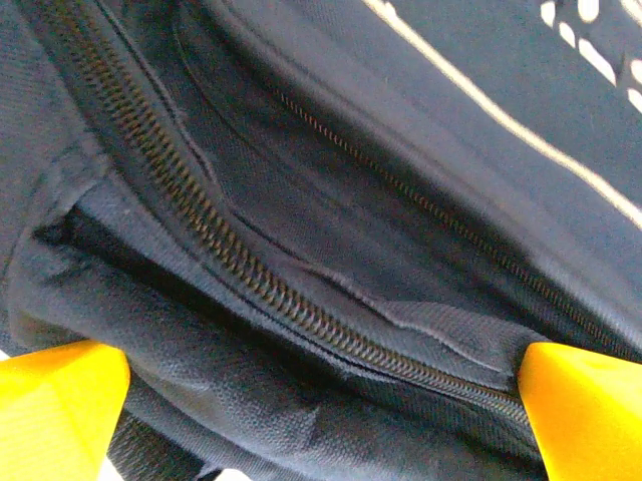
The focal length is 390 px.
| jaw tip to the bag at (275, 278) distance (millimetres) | 27 |
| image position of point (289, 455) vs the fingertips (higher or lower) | lower |
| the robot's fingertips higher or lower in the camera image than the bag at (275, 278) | lower |
